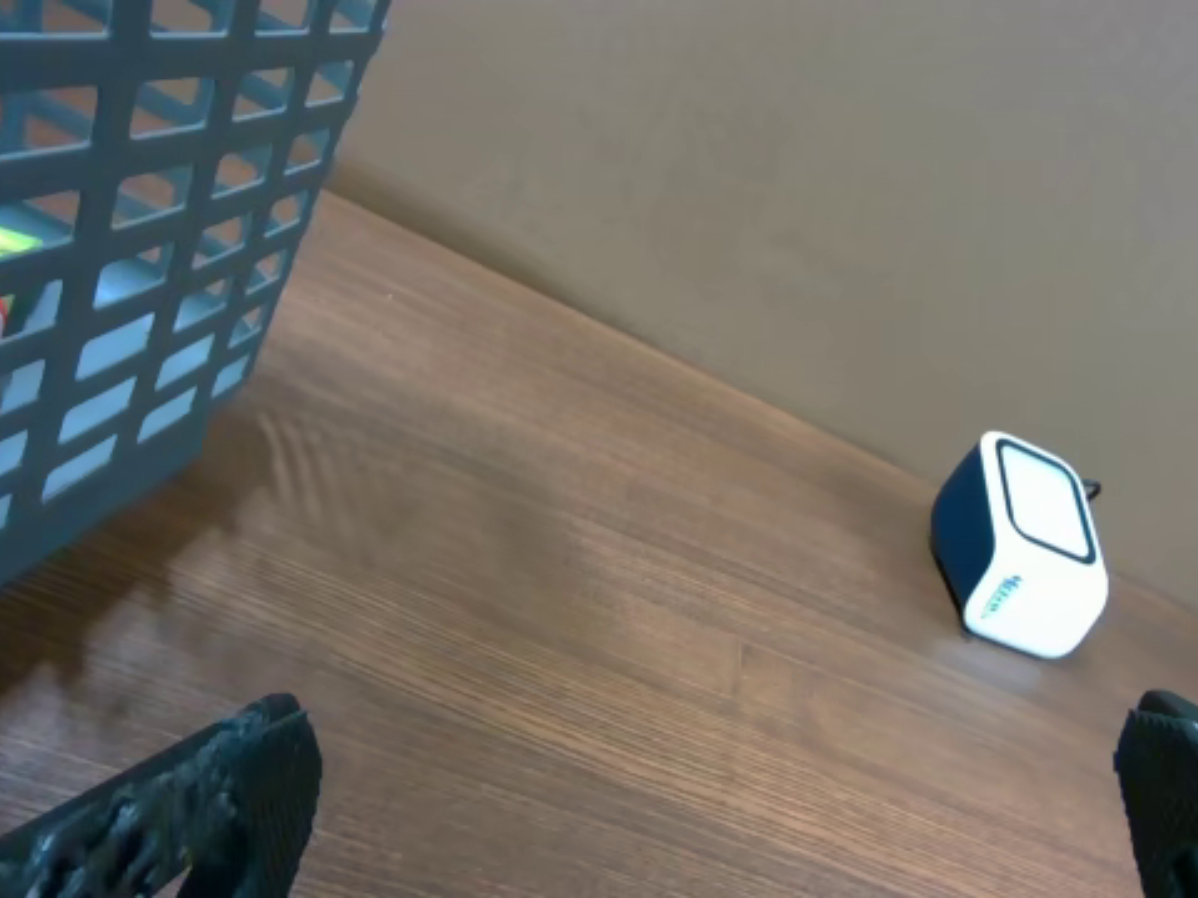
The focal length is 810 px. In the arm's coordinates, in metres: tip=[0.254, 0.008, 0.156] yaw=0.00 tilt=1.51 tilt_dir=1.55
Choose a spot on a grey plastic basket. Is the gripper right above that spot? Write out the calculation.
Grey plastic basket: at (108, 103)
Going straight down, the gripper lands: below the image
Error right in the image: about -0.135 m
Error up in the image: about 0.105 m
Image right, in the arm's axes = (cos(yaw), sin(yaw)) = (cos(0.00), sin(0.00)) = (1.000, 0.000)
Image up, in the arm's axes = (-sin(yaw), cos(yaw)) = (0.000, 1.000)
Move = error right * image right + error up * image up = -0.135 * (1.000, 0.000) + 0.105 * (0.000, 1.000) = (-0.135, 0.105) m
Target = tip + move = (0.254, 0.008) + (-0.135, 0.105) = (0.119, 0.113) m
Distance to move = sqrt((-0.135)^2 + 0.105^2) = 0.171 m
Lined up (within 0.02 m)? 0.171 >= 0.02, so no
